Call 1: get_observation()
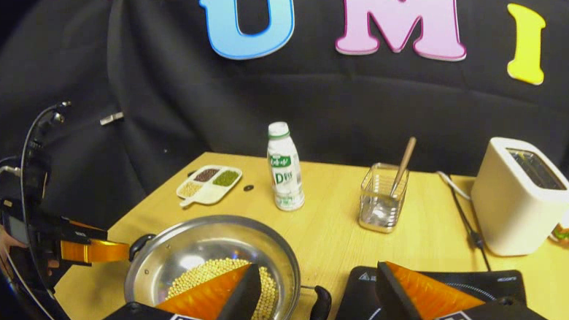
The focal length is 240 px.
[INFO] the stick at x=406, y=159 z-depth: 40.7 cm
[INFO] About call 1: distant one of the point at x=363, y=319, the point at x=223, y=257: the point at x=223, y=257
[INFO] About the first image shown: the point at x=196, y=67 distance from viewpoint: 71.2 cm
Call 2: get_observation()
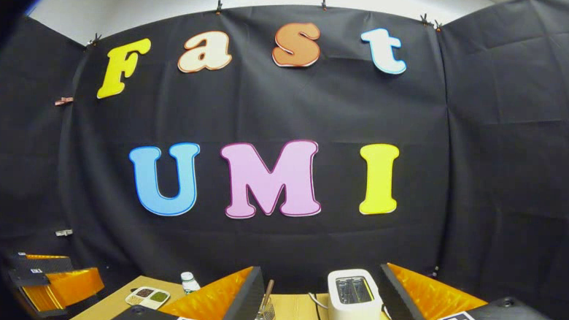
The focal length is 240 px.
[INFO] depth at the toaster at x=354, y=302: 43.4 cm
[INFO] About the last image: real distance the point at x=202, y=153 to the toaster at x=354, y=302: 77.1 cm
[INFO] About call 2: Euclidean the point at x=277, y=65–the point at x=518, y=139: 105.0 cm
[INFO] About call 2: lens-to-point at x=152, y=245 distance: 87.0 cm
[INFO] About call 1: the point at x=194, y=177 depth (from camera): 66.5 cm
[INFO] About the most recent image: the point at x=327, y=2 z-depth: 102.4 cm
